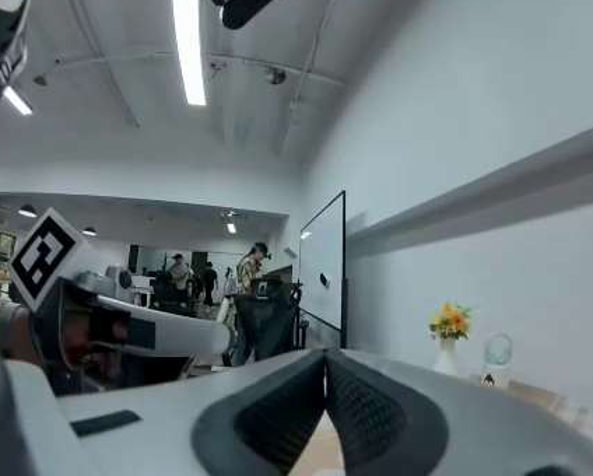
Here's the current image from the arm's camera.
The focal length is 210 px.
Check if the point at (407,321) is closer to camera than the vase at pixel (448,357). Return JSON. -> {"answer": false}
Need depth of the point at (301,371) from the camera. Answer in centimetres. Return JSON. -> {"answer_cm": 8.3}
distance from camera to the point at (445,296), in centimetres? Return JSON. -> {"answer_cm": 78.6}
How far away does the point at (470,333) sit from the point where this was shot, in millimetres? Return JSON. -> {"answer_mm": 621}
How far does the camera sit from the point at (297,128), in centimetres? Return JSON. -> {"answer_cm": 268.8}
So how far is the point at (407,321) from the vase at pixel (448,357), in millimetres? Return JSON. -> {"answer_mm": 550}
